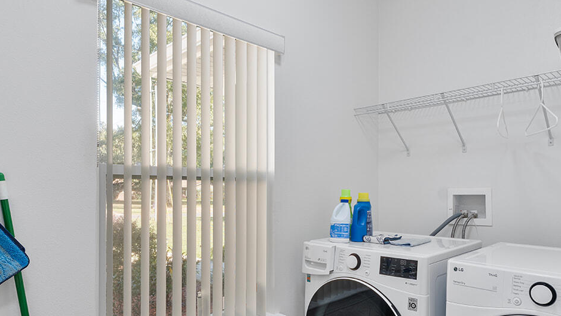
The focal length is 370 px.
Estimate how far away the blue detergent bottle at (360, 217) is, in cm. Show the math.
Opposite edges: (361, 192), (361, 241)
True size: about 28.0 cm
Size in the image = 241 - 192 = 49 px
Depth = focal length * true size / size in the image = 370 * 28.0 / 49 = 211.4 cm
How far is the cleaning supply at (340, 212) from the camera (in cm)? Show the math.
Opposite edges: (343, 189), (338, 241)
True size: about 29.4 cm
Size in the image = sqrt((343 - 338)^2 + (241 - 189)^2) = 52 px
Depth = focal length * true size / size in the image = 370 * 29.4 / 52 = 209.2 cm
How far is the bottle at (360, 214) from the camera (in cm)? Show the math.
Opposite edges: (363, 192), (361, 241)
True size: about 28.3 cm
Size in the image = sqrt((363 - 361)^2 + (241 - 192)^2) = 49 px
Depth = focal length * true size / size in the image = 370 * 28.3 / 49 = 213.7 cm
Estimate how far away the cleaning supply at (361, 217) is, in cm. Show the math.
Opposite edges: (363, 192), (360, 242)
True size: about 28.4 cm
Size in the image = sqrt((363 - 360)^2 + (242 - 192)^2) = 50 px
Depth = focal length * true size / size in the image = 370 * 28.4 / 50 = 210.2 cm
